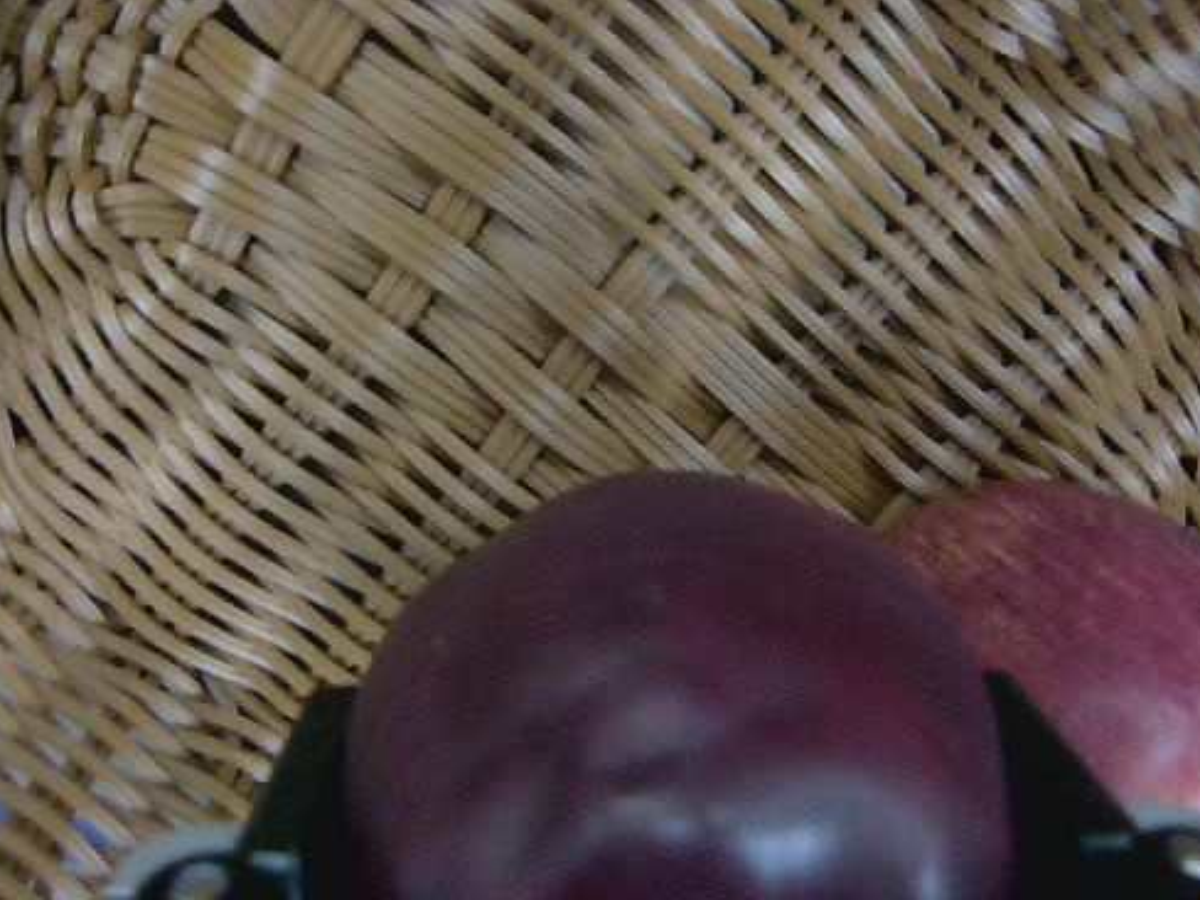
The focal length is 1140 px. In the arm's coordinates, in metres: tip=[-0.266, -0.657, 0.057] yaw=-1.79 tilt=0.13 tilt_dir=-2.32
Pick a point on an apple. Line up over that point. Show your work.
Apple: pixel (1188, 684)
Going straight down, the gripper lands at: (612, 594)
Offset right in the picture ≈ 0.069 m
Offset up in the picture ≈ 0.008 m, after correcting for the viewing angle (in raw pixels, the point is below the landing spot)
Picture right, in the arm's axes = (cos(yaw), sin(yaw)) = (cos(-1.79), sin(-1.79)) = (-0.217, -0.976)
Picture up, in the arm's axes = (-sin(yaw), cos(yaw)) = (0.976, -0.217)
Move = offset right × picture right + offset up × picture up = 0.069 × (-0.217, -0.976) + 0.008 × (0.976, -0.217) = (-0.007, -0.069) m
New position = tip + move = (-0.266, -0.657) + (-0.007, -0.069) = (-0.273, -0.726) m
Distance to move = √((-0.007)² + (-0.069)²) = 0.069 m
Lined up to begin with (within 0.02 m)? 0.069 ≥ 0.02, so no
